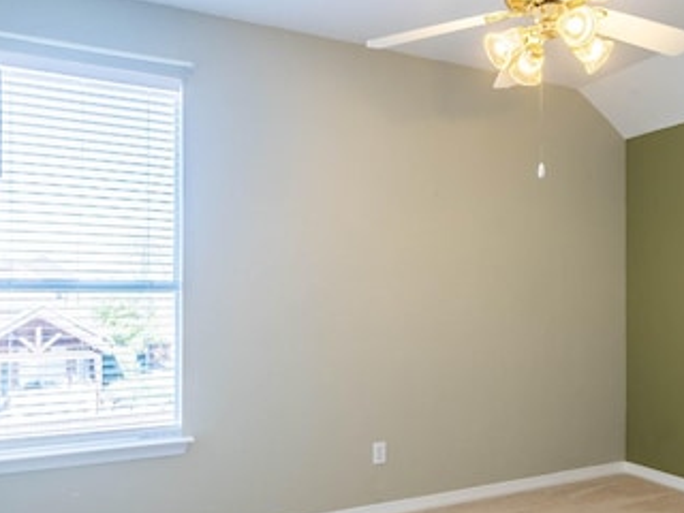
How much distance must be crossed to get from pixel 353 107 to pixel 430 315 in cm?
124

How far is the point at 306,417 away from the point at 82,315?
118cm

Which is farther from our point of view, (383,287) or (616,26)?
(383,287)

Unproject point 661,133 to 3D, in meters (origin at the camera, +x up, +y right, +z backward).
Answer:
(0.82, 2.13, -4.02)

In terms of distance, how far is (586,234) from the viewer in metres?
4.16

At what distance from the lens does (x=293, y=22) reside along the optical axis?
3370mm

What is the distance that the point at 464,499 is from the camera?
3647mm

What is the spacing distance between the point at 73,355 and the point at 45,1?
1.56 m

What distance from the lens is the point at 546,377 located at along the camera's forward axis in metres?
3.94

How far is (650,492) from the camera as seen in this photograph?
364 cm

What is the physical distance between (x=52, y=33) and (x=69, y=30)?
0.23 feet

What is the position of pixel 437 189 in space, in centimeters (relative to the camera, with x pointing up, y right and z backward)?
(39, 58, -374)

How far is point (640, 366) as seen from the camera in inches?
160

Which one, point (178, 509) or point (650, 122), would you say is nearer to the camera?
point (178, 509)

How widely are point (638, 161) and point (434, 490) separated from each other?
261 centimetres

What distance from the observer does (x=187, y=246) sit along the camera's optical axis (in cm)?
321

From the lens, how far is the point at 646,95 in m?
3.86

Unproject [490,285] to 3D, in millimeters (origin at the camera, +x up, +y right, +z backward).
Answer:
(-182, 932, -3840)

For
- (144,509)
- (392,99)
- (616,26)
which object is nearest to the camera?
(616,26)

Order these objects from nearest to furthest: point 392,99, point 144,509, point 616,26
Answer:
point 616,26, point 144,509, point 392,99

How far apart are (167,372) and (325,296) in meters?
0.87

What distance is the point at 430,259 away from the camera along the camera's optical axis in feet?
12.1

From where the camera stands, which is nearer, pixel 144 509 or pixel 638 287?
pixel 144 509
